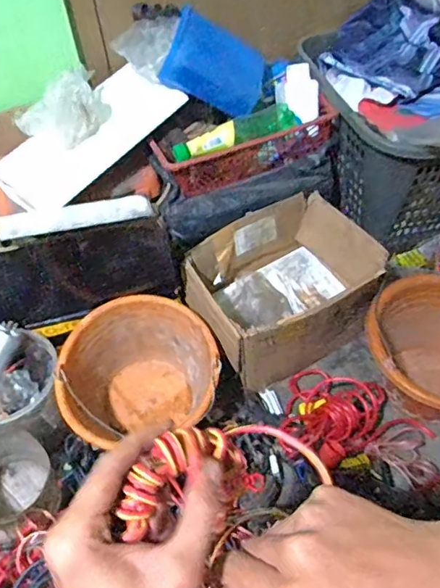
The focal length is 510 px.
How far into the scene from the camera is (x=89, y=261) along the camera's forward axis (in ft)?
2.682

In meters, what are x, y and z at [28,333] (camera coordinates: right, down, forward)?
(-0.315, 0.066, 0.836)

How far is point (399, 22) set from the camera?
102.1 cm

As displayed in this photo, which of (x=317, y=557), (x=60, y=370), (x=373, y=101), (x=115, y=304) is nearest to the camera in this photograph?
(x=317, y=557)

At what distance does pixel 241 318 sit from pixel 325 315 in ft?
0.517

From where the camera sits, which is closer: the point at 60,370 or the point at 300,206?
the point at 60,370

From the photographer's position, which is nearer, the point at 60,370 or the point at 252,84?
the point at 60,370

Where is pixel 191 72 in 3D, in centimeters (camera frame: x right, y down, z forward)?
(-5.0, -38.0, 88.9)

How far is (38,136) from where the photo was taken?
874 millimetres

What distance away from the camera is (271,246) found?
38.97 inches

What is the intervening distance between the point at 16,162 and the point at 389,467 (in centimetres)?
79.1

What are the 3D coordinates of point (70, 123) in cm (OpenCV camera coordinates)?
(-23.6, -26.7, 80.8)

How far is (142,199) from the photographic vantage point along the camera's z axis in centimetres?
70.9

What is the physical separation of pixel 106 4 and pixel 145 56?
0.133 metres

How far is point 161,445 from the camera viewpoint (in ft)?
0.922

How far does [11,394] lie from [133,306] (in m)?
0.236

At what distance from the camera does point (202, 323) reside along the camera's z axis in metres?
0.836

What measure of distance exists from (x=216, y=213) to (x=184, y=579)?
0.763m

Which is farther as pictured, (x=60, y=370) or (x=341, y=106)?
(x=341, y=106)

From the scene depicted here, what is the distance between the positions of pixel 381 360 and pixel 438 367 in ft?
0.711

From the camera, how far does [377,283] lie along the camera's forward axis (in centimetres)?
84.8

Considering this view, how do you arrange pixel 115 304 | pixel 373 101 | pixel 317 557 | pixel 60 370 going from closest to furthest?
pixel 317 557 → pixel 60 370 → pixel 115 304 → pixel 373 101

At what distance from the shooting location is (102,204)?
69.9 centimetres
